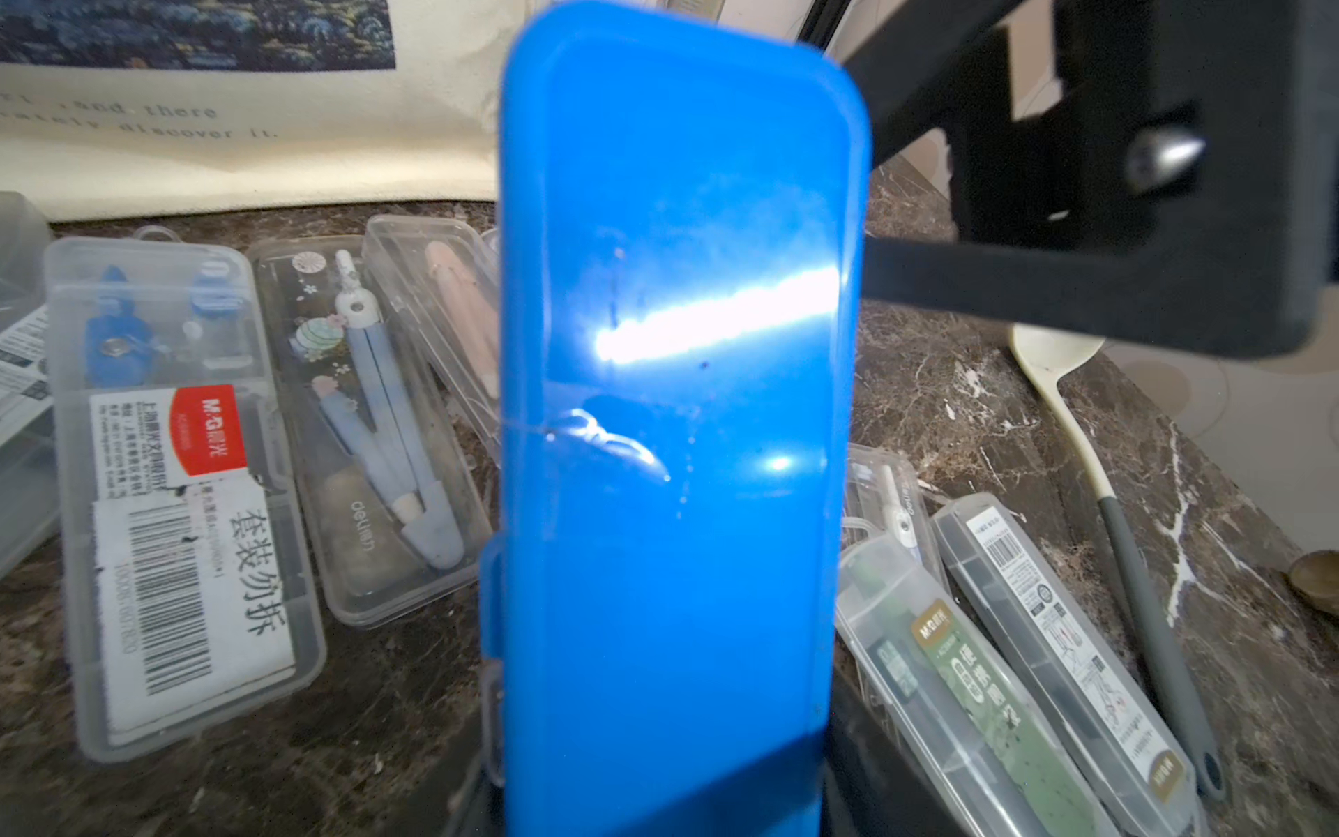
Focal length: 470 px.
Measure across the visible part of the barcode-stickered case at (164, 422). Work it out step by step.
Actual size: about 12.5 cm
Edges: (140, 241), (206, 727)
Apparent size = sqrt((206 - 140)^2 + (727 - 241)^2) = 490 px
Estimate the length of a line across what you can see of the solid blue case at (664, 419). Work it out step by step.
Actual size: about 4.8 cm
Edges: (503, 419), (848, 419)
Apparent size = 848 - 503 = 345 px
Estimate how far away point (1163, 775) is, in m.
0.181
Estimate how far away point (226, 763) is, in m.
0.113
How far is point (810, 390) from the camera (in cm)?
6.6
